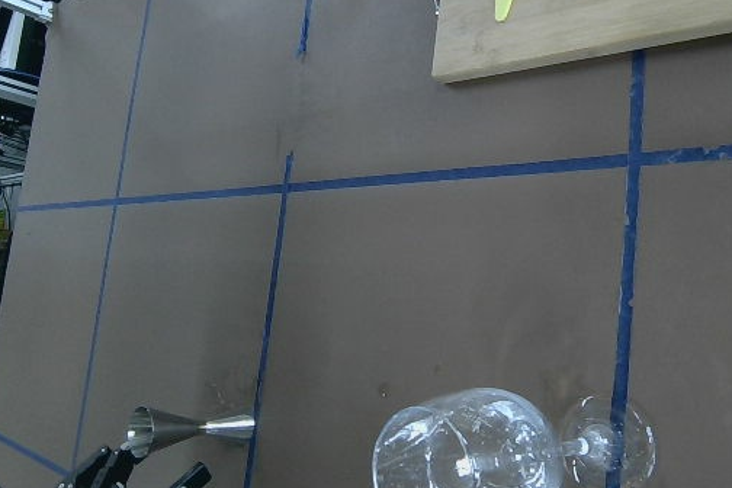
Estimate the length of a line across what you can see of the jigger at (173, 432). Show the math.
Real span ~ 12.5 cm
Edges: (127, 432), (253, 432)
Apparent span = 253 - 127 = 126 px
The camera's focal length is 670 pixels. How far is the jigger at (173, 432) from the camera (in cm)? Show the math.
Distance = focal length * real span / apparent span = 670 * 12.5 / 126 = 66.5 cm
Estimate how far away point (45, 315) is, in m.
1.10
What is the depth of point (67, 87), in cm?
119.9
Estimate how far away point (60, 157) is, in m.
1.17
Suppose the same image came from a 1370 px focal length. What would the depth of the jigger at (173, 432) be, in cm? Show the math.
Distance = focal length * real span / apparent span = 1370 * 12.5 / 126 = 135.9 cm
